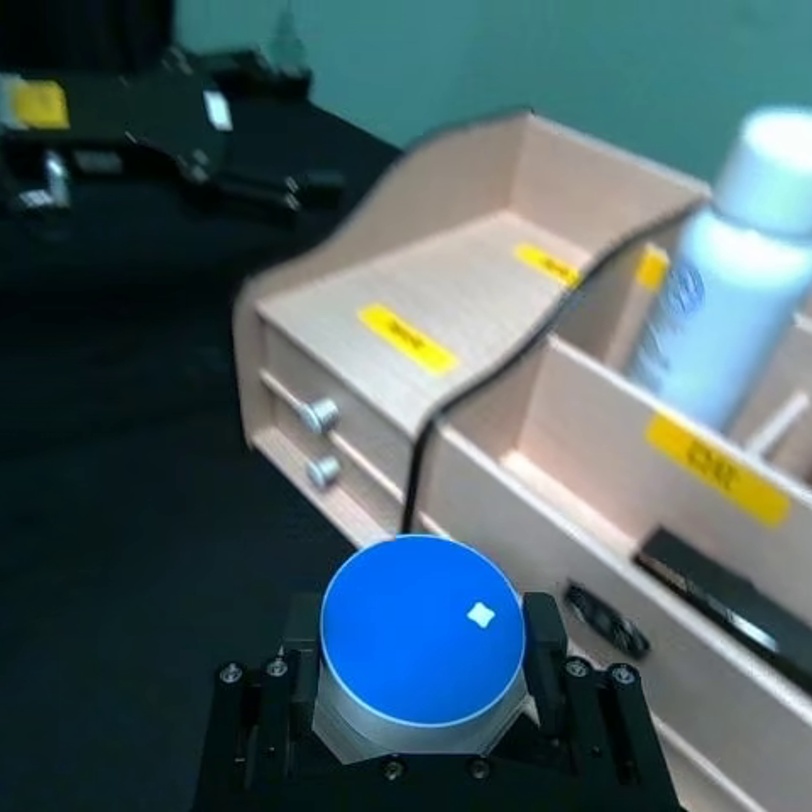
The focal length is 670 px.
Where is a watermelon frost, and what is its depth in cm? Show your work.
Pixel: (422, 640)
Edges: (320, 651), (524, 641)
Apparent span = √((524 - 320)² + (651 - 641)²) = 204 px
Physical span ≈ 4.6 cm
Depth = focal length · physical span / apparent span = 670 · 4.6 / 204 = 15.1 cm
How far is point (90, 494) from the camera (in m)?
0.310
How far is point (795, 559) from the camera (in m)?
0.211
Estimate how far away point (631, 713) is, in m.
0.128
